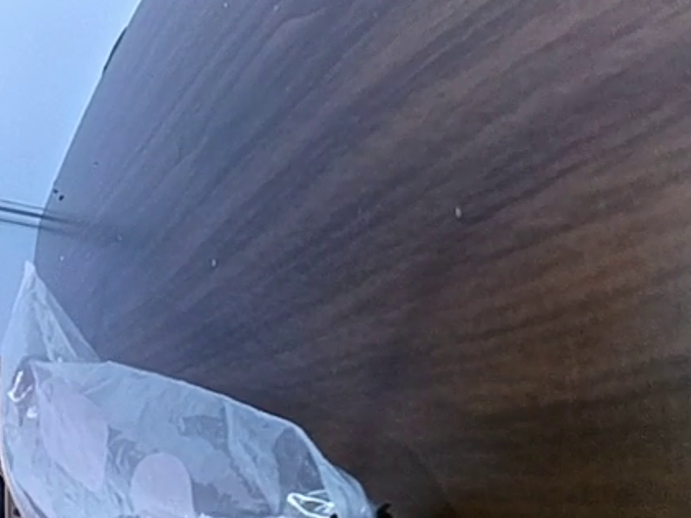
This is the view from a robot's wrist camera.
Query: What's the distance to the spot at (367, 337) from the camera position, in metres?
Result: approx. 0.115 metres
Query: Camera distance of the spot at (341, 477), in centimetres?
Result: approx. 11.0 centimetres
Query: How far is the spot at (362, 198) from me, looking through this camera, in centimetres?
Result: approx. 12.4 centimetres
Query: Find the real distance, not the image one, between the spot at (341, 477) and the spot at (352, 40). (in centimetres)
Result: approx. 10.6 centimetres
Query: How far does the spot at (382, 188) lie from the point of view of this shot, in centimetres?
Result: approx. 11.9 centimetres
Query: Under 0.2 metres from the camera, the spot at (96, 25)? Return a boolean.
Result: false
